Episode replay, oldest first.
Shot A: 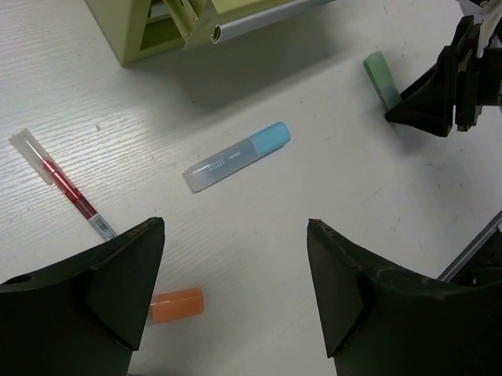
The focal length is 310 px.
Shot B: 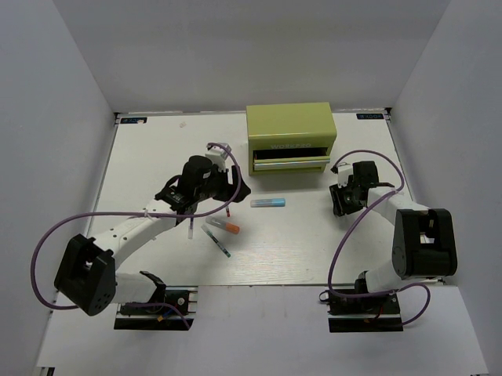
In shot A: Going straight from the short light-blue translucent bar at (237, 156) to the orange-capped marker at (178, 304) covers 144 millimeters.
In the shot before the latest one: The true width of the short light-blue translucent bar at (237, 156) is 24 millimeters.
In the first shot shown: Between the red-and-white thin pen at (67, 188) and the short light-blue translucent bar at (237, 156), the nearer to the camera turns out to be the red-and-white thin pen.
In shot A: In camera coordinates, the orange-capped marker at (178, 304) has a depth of 263 millimeters.
